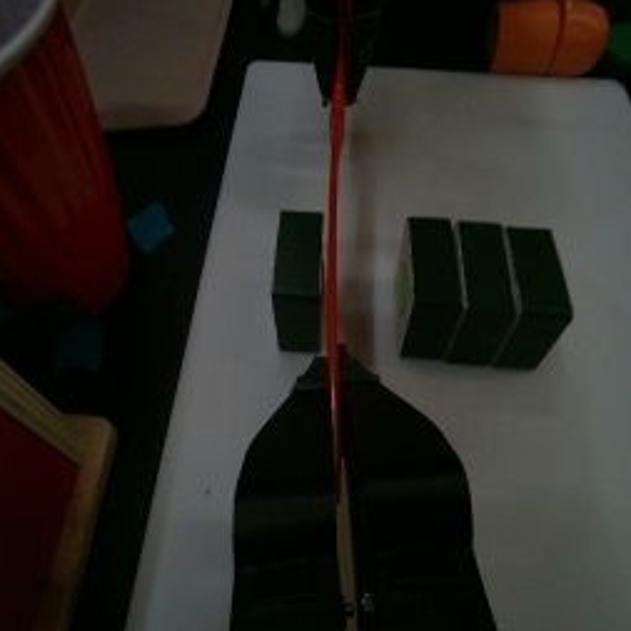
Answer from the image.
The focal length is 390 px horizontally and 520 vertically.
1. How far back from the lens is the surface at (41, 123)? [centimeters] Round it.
13
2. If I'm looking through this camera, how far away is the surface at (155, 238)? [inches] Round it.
9
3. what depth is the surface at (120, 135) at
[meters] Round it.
0.26
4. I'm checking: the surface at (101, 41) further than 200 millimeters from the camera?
Yes
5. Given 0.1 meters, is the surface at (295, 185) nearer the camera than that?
No
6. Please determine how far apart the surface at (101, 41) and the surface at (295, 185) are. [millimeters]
203
